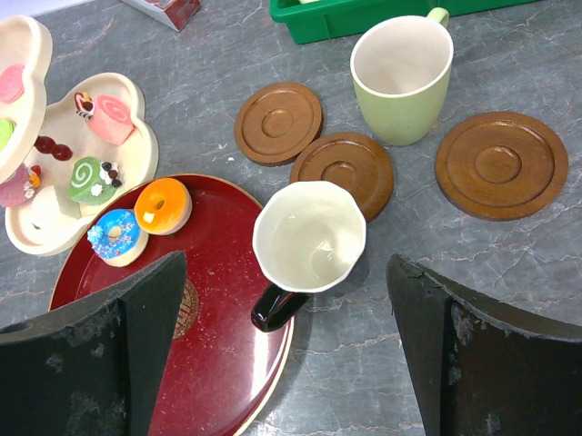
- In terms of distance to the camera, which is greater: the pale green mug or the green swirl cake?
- The green swirl cake
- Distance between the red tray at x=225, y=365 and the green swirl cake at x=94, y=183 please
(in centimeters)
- Approx. 27.7 cm
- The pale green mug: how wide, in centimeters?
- Approx. 7.4 cm
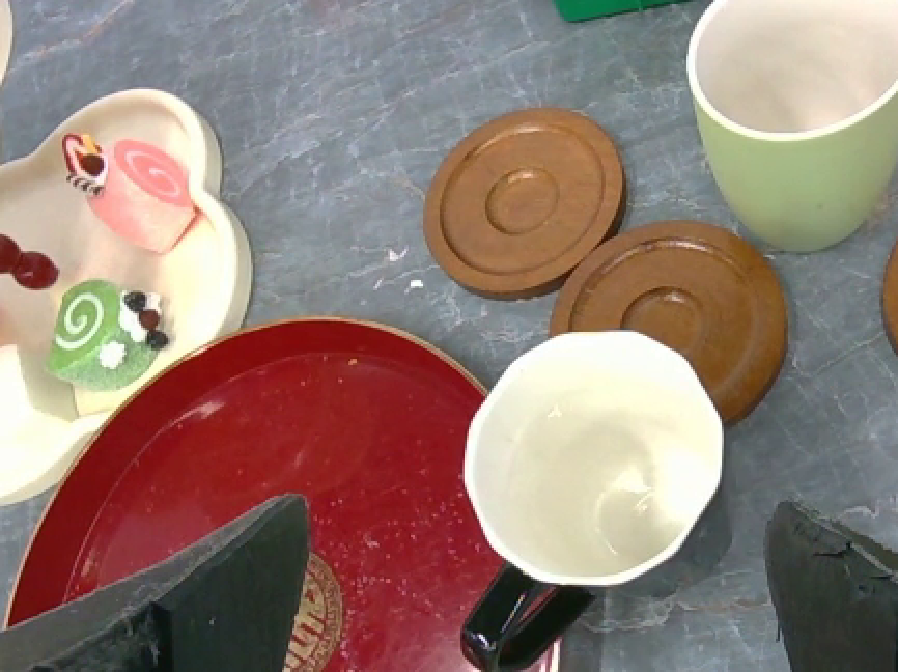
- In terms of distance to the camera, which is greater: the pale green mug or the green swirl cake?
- The green swirl cake
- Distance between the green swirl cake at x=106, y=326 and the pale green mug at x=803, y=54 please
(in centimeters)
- Approx. 38.1 cm
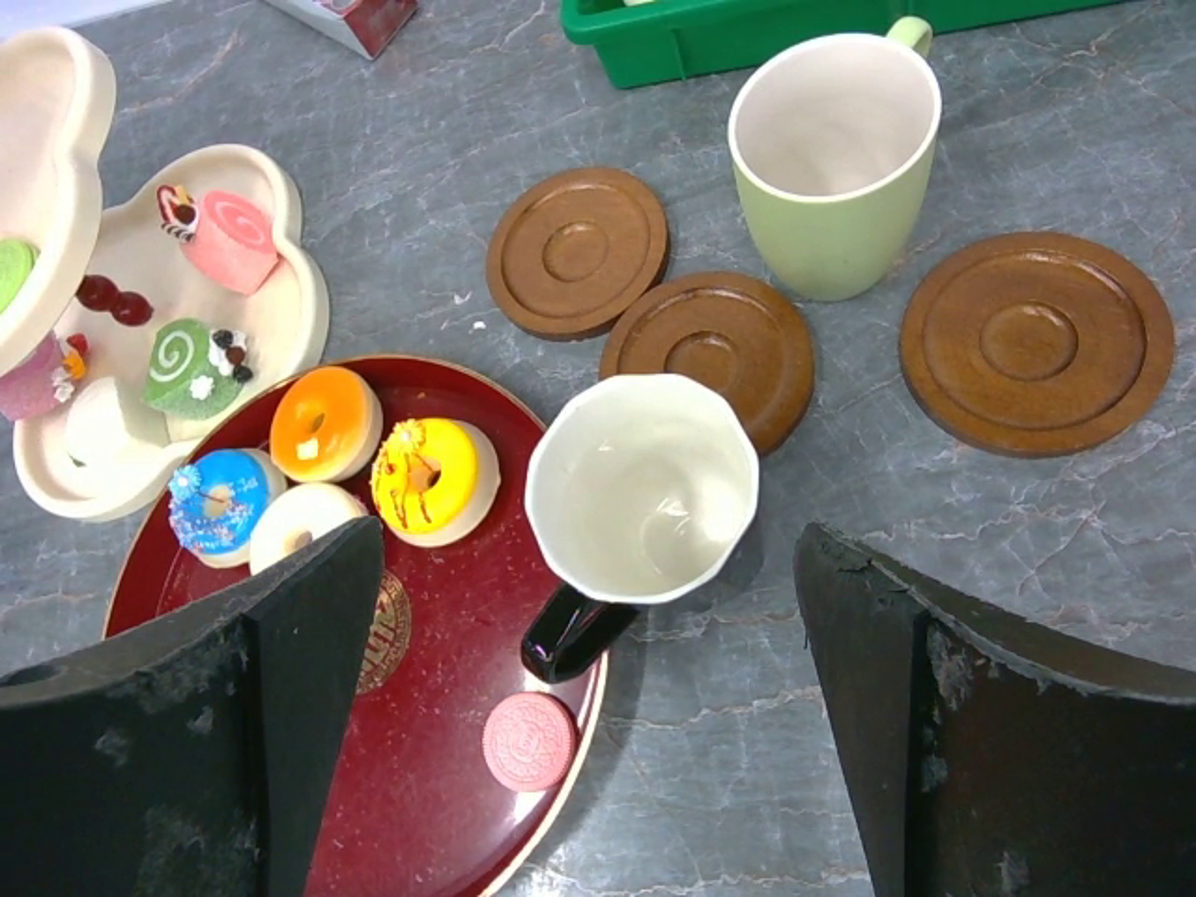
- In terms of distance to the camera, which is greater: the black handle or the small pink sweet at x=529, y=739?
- The small pink sweet
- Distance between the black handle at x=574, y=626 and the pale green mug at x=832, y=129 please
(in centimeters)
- Approx. 25.4 cm
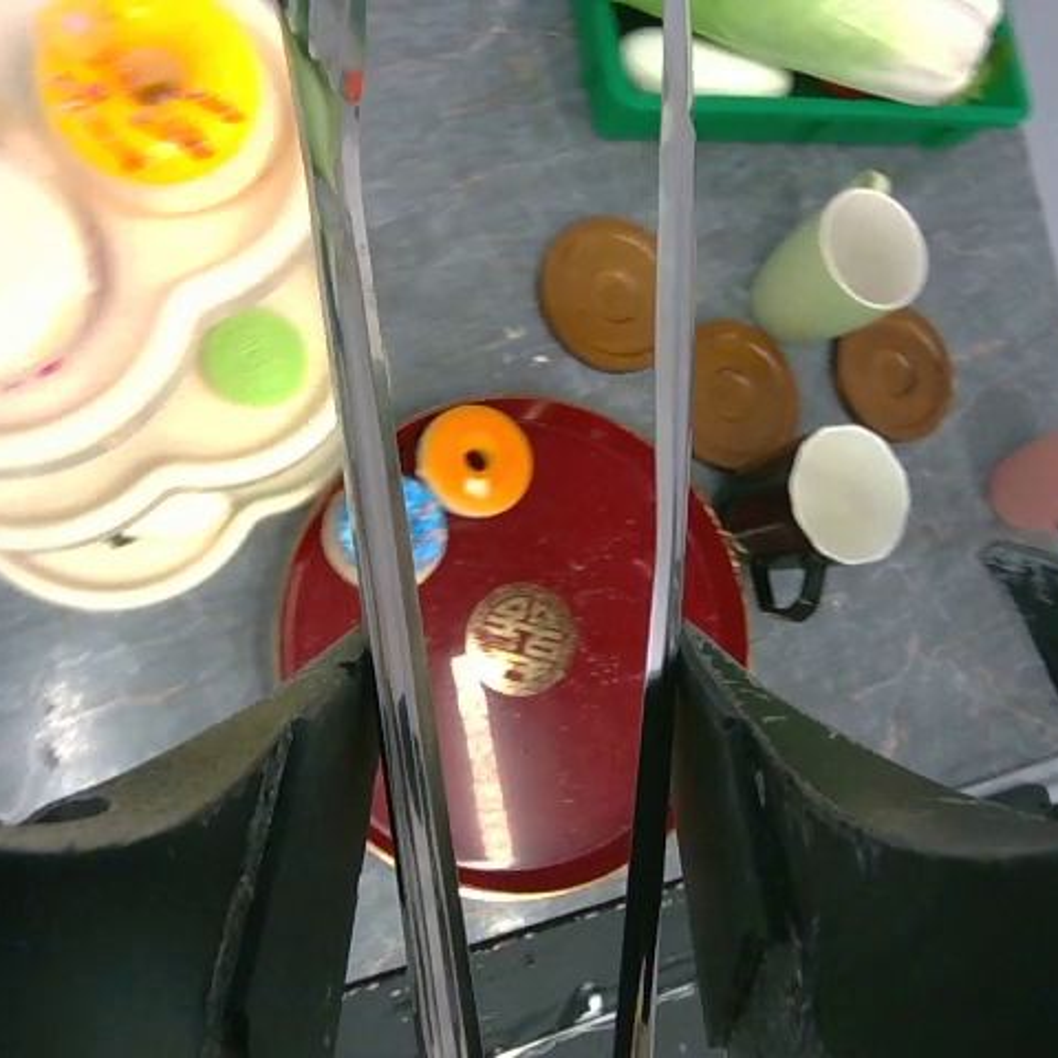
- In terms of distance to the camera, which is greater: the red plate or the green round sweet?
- The red plate
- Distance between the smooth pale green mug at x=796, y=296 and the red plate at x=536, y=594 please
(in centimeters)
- Approx. 26.7 cm
